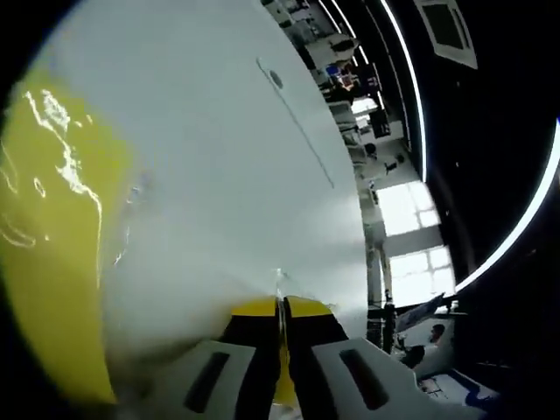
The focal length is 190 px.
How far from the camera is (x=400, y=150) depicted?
5.38 m

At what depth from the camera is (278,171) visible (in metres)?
0.19

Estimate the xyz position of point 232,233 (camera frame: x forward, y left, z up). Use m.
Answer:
(0.115, 0.033, -0.015)

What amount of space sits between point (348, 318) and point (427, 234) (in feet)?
17.24

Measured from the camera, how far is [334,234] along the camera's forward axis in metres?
0.32

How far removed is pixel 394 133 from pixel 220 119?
23.574ft

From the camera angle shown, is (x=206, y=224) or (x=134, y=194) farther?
(x=206, y=224)

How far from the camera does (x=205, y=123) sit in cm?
11.1

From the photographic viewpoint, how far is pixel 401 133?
5.33 metres

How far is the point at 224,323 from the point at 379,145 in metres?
7.18

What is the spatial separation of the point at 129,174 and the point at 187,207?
3.7 centimetres

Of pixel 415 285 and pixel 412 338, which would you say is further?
pixel 415 285

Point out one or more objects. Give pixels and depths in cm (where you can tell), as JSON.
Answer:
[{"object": "white table", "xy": [218, 174], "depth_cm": 11.5}, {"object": "round yellow block", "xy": [282, 381]}, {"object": "larger yellow block", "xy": [53, 262]}]

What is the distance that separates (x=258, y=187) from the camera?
0.498 feet

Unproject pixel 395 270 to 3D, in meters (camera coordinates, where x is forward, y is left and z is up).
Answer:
(3.977, -2.913, -1.578)

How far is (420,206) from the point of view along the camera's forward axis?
171.25 inches

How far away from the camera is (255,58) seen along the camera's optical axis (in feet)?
0.67

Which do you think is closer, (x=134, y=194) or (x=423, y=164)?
(x=134, y=194)
